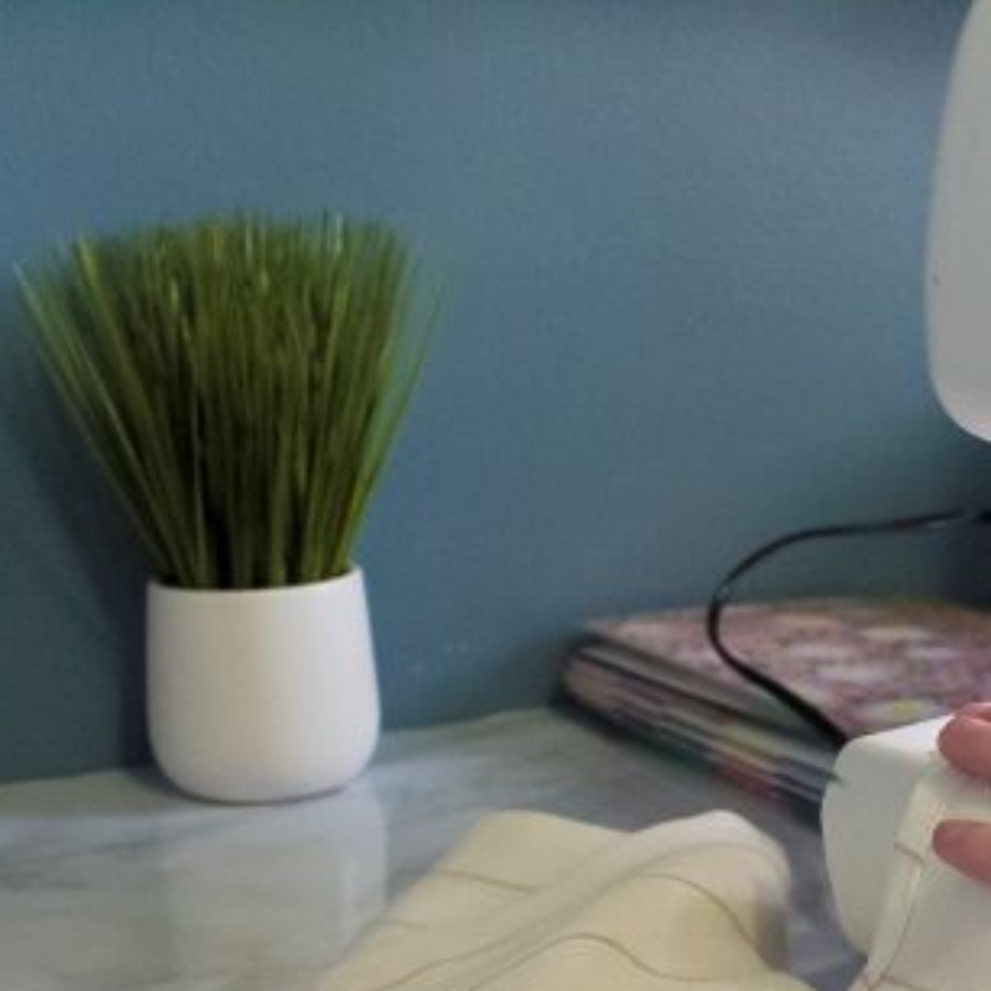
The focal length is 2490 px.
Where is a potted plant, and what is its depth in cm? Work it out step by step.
Location: (247, 474)
Endpoints: (221, 221), (273, 798)
Apparent span = √((273 - 221)² + (798 - 221)²) = 579 px
Real span ≈ 21.7 cm
Distance from the camera = focal length × real span / apparent span = 2490 × 21.7 / 579 = 93.3 cm
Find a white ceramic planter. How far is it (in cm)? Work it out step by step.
Location: (263, 688)
Endpoints: (150, 697), (377, 681)
Apparent span = √((377 - 150)² + (697 - 681)²) = 228 px
Real span ≈ 8.7 cm
Distance from the camera = focal length × real span / apparent span = 2490 × 8.7 / 228 = 95.0 cm
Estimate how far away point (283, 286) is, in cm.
90.8
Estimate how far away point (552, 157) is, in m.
1.06
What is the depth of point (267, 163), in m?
1.00
